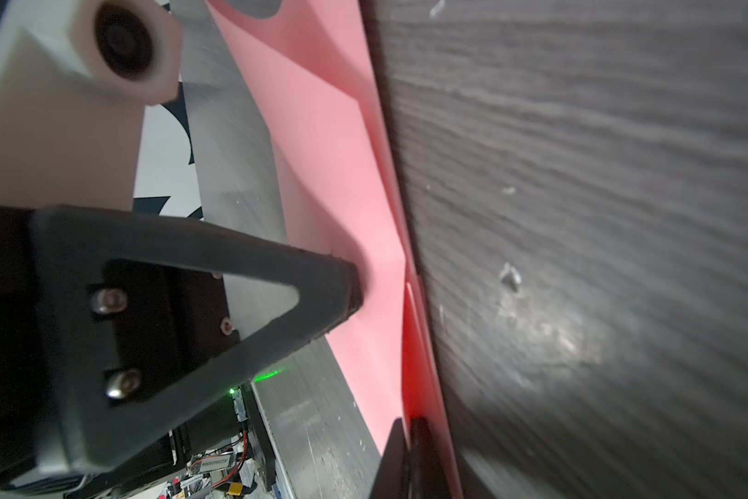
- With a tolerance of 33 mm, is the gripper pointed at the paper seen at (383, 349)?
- Yep.
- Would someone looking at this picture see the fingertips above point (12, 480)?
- Yep.
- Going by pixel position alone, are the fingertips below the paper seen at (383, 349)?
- Yep.
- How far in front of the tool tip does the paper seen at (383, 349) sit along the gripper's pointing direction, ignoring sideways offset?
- About 0.016 m along the axis.
